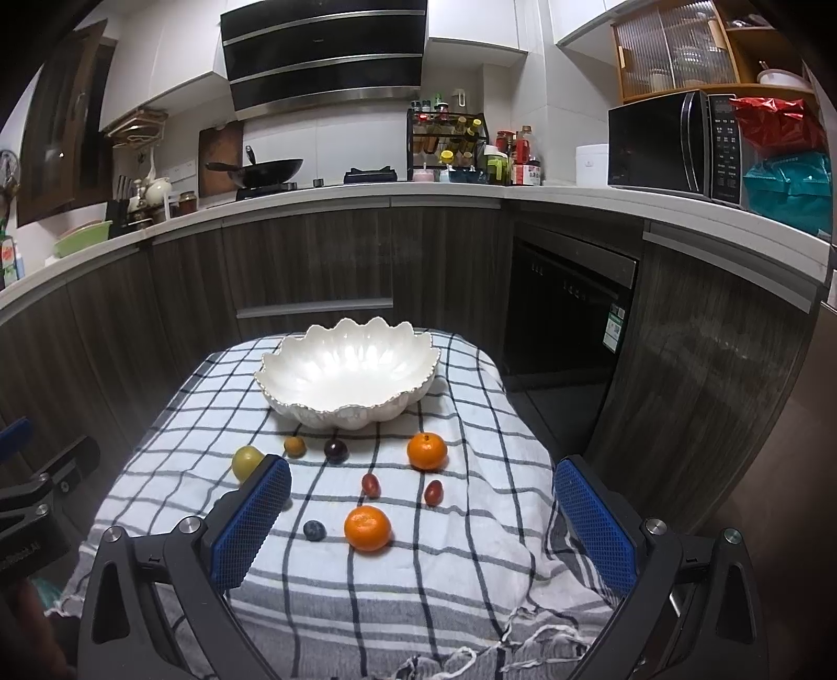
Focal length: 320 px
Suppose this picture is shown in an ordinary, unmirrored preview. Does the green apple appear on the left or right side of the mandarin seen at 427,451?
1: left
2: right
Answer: 1: left
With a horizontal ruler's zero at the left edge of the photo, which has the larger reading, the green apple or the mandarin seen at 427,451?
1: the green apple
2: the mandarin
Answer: 2: the mandarin
